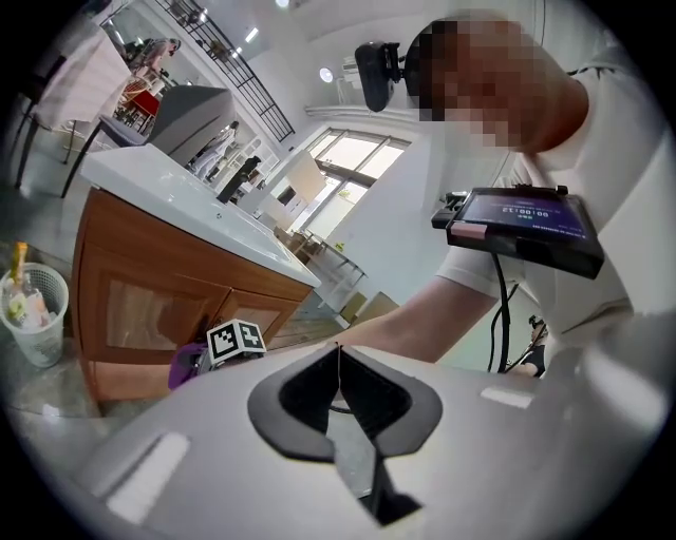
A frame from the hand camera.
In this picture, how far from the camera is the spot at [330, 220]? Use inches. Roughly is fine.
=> I'd say 148 in.
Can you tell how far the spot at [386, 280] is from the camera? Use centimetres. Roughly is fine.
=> Approximately 266 cm.
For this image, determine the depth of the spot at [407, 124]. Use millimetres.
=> Depth: 3342 mm.
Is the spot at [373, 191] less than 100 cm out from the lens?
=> no
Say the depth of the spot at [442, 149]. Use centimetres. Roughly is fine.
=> That's 147 cm.
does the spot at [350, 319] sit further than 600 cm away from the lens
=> no
